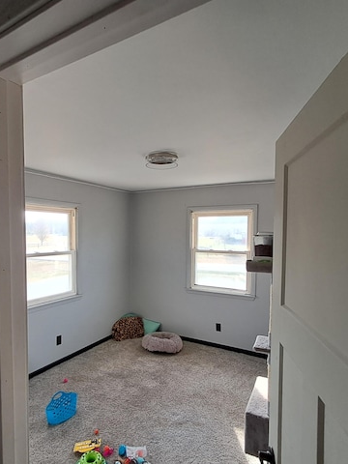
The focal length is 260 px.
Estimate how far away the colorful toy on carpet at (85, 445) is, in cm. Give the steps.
Opposite edges: (73, 449), (101, 442)
Actual size ≈ 22.9 cm
Size in pixels = sqrt((101 - 73)^2 + (449 - 442)^2) = 29 px
Depth = focal length * actual size / size in pixels = 260 * 22.9 / 29 = 205.3 cm
